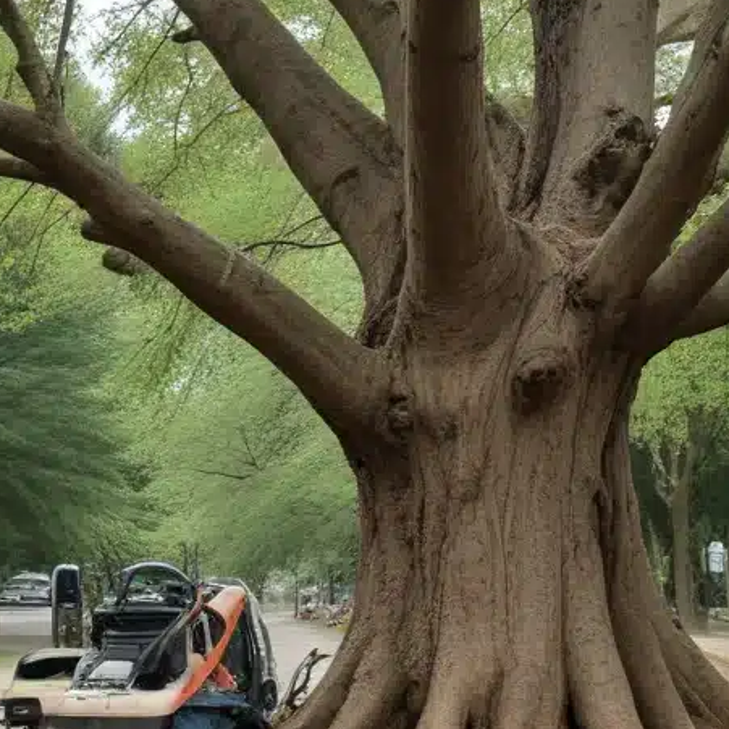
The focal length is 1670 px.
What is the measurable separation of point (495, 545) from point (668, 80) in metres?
11.2

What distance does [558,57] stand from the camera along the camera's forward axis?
1115 centimetres

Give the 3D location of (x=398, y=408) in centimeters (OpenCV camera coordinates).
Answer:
(20, 25, 972)

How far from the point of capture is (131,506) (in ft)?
130

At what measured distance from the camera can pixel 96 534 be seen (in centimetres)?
3830

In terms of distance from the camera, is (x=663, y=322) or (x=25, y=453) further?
(x=25, y=453)

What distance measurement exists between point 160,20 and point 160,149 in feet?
9.18

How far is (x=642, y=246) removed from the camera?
9119 mm

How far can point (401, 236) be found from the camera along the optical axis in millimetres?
10551

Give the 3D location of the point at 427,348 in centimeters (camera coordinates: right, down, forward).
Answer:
(37, -10, 972)

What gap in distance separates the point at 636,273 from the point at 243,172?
9.96 metres

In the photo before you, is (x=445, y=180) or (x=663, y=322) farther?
(x=663, y=322)

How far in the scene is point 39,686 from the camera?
8465 millimetres

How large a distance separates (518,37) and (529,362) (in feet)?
31.6

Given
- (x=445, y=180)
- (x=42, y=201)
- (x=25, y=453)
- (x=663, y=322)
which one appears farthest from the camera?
(x=25, y=453)

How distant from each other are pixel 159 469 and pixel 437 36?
39265mm

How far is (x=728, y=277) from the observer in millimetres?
11080

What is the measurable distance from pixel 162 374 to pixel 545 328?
7805 millimetres

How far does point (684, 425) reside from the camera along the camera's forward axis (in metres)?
35.5

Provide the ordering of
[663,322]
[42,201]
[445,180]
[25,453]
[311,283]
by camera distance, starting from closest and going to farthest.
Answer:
[445,180] → [663,322] → [42,201] → [311,283] → [25,453]

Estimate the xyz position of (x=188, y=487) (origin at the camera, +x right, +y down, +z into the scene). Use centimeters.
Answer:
(-489, 341, 4714)

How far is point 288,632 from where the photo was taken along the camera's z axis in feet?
191

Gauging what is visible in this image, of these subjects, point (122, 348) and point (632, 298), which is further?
point (122, 348)
